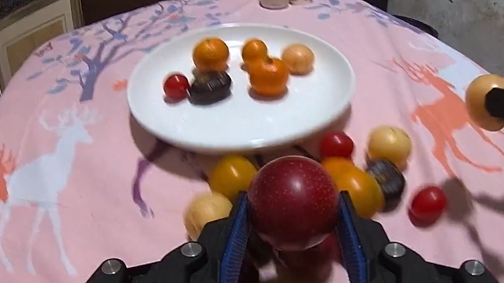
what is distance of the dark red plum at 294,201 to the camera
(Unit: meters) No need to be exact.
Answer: The camera is 0.10 meters from the dark red plum at 294,201.
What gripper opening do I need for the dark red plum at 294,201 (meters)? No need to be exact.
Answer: My estimate is 0.04 meters.
